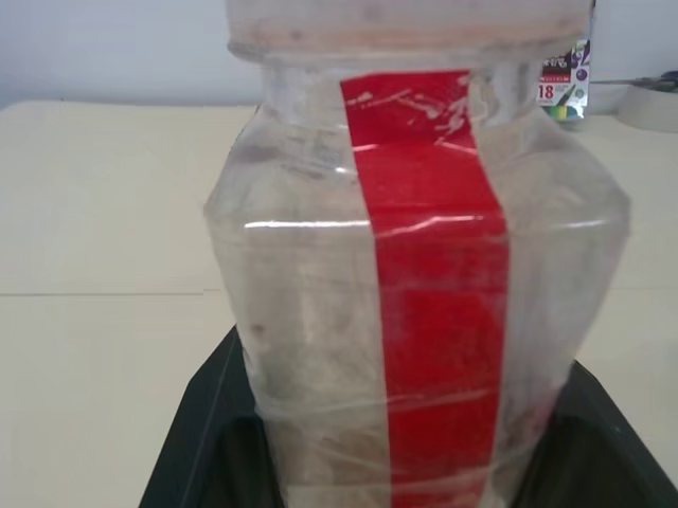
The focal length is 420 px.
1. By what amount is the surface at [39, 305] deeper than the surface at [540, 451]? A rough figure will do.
roughly 156 millimetres
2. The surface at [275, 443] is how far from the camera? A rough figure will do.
roughly 64 millimetres
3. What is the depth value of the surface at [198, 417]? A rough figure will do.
roughly 61 millimetres
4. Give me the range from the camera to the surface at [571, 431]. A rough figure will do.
roughly 61 millimetres
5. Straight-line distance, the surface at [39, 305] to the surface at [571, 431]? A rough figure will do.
roughly 251 millimetres
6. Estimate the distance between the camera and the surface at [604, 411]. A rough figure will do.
roughly 68 millimetres
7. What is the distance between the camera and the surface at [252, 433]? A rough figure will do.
roughly 61 millimetres
